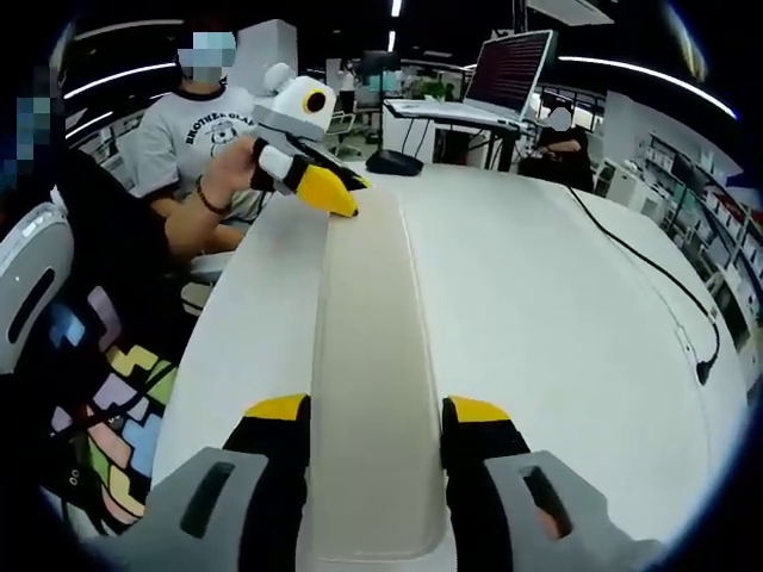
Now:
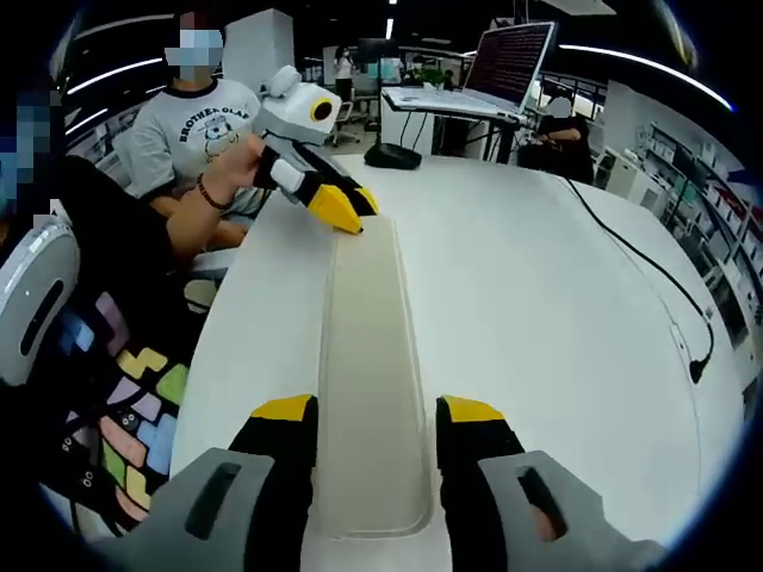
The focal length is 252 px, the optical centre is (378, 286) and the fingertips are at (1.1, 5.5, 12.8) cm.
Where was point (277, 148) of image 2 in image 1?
[267, 138]
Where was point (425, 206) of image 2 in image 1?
[427, 210]
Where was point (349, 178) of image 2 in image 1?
[347, 168]
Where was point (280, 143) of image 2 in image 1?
[272, 134]
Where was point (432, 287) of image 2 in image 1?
[436, 287]
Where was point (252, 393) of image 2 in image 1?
[243, 397]
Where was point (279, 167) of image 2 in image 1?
[267, 153]
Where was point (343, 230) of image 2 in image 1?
[338, 215]
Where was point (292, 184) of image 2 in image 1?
[280, 169]
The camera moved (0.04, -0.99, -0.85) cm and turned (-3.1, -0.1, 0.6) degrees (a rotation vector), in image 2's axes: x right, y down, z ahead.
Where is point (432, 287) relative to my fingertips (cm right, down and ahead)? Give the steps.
In image 1: (436, 287)
Lens distortion: too large to triangulate
Estimated depth: about 21.6 cm
Right of the camera = (x - centre x) * depth / focal length = (432 - 378) * 21.6 / 252 = 4.6 cm
Down from the camera = (y - centre y) * depth / focal length = (287 - 286) * 21.6 / 252 = 0.1 cm
From the fingertips = (right, down, depth) - fingertips = (4.6, 0.1, 21.6) - (1.1, 5.5, 12.8) = (3.5, -5.4, 8.8) cm
Between the fingers? no
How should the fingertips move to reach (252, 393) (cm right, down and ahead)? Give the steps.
In image 1: (243, 397)
Lens distortion: too large to triangulate
Estimated depth: about 14.8 cm
Right of the camera: about -8.8 cm
Down from the camera: about 7.4 cm
From the fingertips = (right, down, depth) - fingertips = (-8.8, 7.4, 14.8) - (1.1, 5.5, 12.8) = (-9.9, 1.9, 2.0) cm
Between the fingers? no
